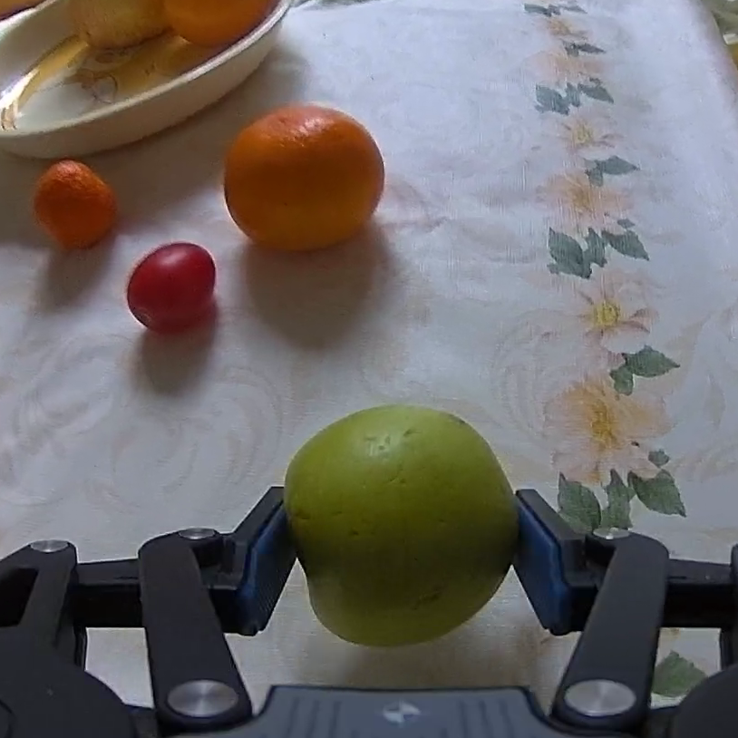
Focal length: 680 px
<question>In camera-relative terms, what left/right, up/down and forward/back movement carries the green apple at 401,503 to the position of the yellow pear at 114,4?
A. left by 15.8 centimeters / up by 21.5 centimeters / forward by 20.8 centimeters B. right by 15.8 centimeters / down by 21.5 centimeters / forward by 20.8 centimeters C. right by 15.8 centimeters / up by 21.5 centimeters / forward by 20.8 centimeters D. left by 15.8 centimeters / down by 21.5 centimeters / forward by 20.8 centimeters</question>
<answer>A.</answer>
<question>Is the yellow pear at 114,4 sitting left or right of the orange at 305,171 in the photo?
A. right B. left</question>
<answer>B.</answer>
<question>Against the yellow pear at 114,4, is the orange at 305,171 farther from or nearer to the camera? Select farther or closer.
A. closer B. farther</question>
<answer>A.</answer>
<question>Measured from the orange at 305,171, is the yellow pear at 114,4 up or down in the camera frame?
A. up B. down</question>
<answer>A.</answer>
<question>Is the orange at 305,171 wider than 7 centimeters in width?
A. No B. Yes</question>
<answer>A.</answer>
<question>Is the green apple at 401,503 too wide to fit in a gripper that opens to 2 centimeters?
A. No B. Yes</question>
<answer>B.</answer>
